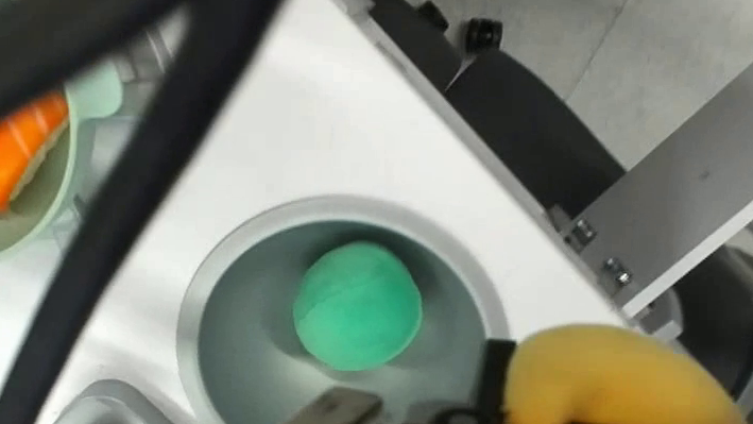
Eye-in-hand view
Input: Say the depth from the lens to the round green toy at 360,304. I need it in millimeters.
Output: About 378 millimeters
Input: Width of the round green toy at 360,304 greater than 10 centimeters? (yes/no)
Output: No
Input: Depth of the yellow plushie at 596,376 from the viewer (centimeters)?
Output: About 14.2 centimeters
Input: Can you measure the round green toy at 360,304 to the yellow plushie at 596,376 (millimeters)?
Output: About 241 millimeters
